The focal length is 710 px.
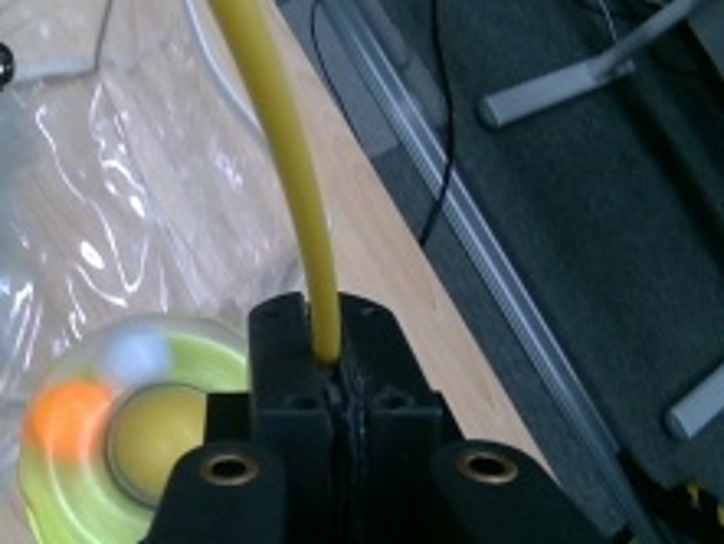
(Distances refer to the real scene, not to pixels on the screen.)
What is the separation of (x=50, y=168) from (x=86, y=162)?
0.026 meters

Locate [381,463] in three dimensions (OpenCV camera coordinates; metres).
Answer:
(0.002, 0.022, 0.081)

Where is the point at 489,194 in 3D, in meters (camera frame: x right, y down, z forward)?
(0.262, -0.162, 1.571)

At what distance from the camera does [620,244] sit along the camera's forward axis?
1699mm

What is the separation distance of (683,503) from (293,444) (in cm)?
159.7

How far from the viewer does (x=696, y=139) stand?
1.931 m

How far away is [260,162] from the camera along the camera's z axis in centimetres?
56.1

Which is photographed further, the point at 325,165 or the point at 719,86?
the point at 719,86

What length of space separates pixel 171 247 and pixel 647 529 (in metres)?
1.300

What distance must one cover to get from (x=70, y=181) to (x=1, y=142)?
0.054 meters

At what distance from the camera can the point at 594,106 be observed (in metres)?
1.798

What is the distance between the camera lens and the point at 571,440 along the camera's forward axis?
1.476 meters

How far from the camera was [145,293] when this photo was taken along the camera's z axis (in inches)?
19.08

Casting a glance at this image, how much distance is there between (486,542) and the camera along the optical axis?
63 millimetres

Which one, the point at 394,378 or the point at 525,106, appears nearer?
the point at 394,378

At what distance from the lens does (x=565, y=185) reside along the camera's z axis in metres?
1.677

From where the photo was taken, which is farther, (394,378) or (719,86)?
(719,86)

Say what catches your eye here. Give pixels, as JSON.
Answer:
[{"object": "yellow wire", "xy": [270, 106]}]
